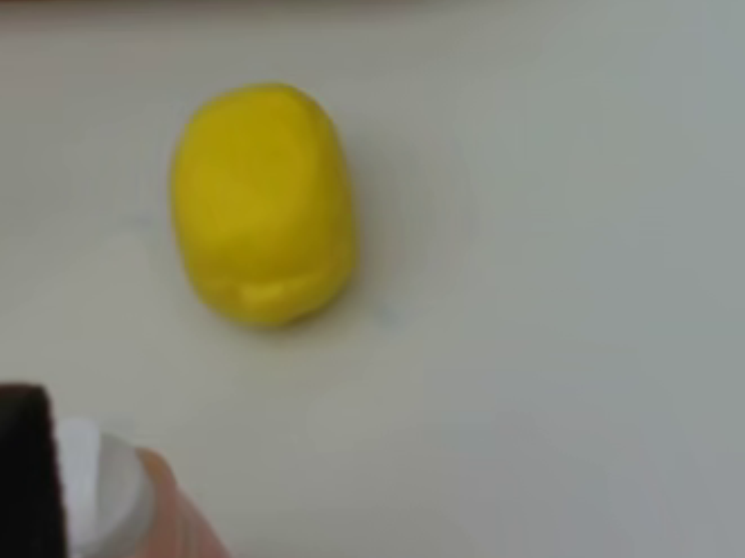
teleop check: sideways distance from claw to the lemon seen at (264, 201)?
(1) right 65 millimetres
(2) left 65 millimetres
Answer:
2
How far does the TCP still need to travel forward to reach the level of the lemon seen at (264, 201)?
(1) 131 millimetres
(2) 268 millimetres
Answer:
2
